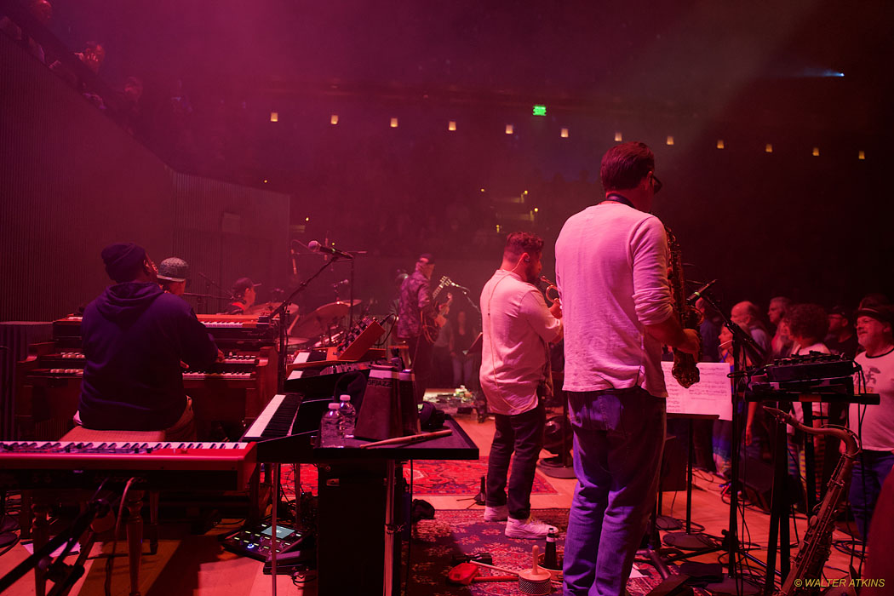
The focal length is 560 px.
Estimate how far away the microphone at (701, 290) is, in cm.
283.5
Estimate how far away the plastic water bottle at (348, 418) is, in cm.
215.8
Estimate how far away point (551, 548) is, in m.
3.100
